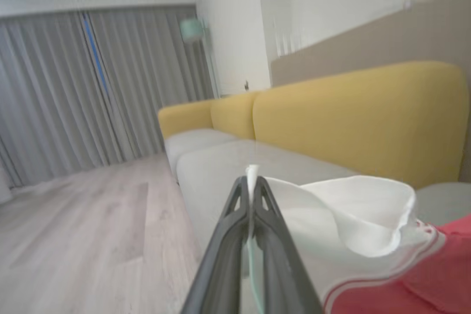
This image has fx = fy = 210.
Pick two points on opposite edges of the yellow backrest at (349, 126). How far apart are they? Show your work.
Actual span: about 110.3 cm
Edges: (254, 129), (467, 123)
Span in the image = sqrt((467 - 254)^2 + (129 - 123)^2) = 213 px
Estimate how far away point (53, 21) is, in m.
2.481
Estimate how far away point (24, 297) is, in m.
0.848
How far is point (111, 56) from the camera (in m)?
2.811
